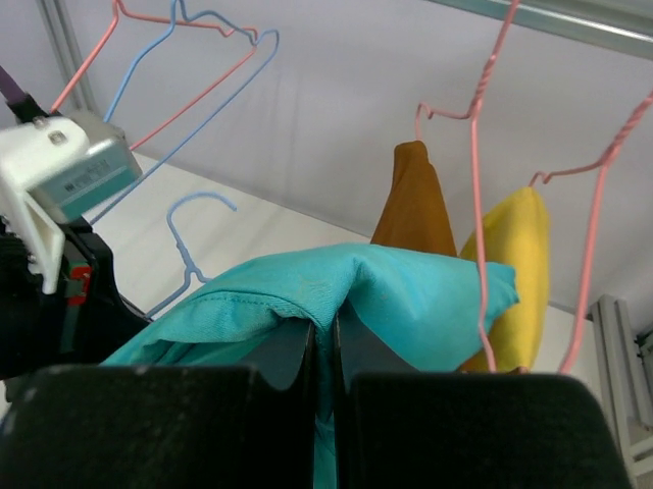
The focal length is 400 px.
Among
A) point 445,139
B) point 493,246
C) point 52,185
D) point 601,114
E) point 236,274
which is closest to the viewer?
point 236,274

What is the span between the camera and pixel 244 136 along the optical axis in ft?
2.46

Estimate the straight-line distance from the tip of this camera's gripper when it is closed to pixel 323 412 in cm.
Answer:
5.4

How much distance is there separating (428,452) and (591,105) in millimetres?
634

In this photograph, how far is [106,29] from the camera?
71.2 centimetres

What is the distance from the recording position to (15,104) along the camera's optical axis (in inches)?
6.47

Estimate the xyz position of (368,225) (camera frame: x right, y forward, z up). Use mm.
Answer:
(73, 781, 43)

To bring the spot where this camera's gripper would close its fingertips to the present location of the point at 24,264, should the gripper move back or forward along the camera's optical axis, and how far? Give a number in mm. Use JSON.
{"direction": "forward", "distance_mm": 24}

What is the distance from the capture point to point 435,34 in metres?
0.53

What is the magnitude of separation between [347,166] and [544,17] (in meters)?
0.48

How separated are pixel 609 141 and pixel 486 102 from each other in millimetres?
175

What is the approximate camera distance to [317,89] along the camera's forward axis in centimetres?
64.0

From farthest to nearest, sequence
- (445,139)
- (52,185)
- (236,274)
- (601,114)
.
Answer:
(445,139)
(601,114)
(52,185)
(236,274)

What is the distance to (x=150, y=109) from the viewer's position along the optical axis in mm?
793

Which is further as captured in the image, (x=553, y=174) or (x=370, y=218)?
(x=370, y=218)

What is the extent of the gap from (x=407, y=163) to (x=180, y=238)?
450 millimetres

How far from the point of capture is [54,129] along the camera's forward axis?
6.16 inches

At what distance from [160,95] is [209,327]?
0.78 metres

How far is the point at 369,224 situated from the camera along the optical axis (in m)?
0.78

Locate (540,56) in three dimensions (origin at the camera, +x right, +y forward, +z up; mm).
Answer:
(271, 511, 248)

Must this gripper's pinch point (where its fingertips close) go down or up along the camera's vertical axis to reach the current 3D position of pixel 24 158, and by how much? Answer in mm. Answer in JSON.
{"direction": "up", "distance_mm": 50}

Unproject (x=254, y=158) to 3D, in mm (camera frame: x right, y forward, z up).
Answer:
(-149, 774, 173)

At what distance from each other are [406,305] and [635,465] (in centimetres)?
56.7

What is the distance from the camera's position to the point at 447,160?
2.108 feet

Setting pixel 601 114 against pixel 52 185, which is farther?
pixel 601 114

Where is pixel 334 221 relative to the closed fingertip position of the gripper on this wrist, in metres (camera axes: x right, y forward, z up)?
(0.007, 0.656, 0.069)

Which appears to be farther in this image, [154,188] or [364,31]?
[154,188]
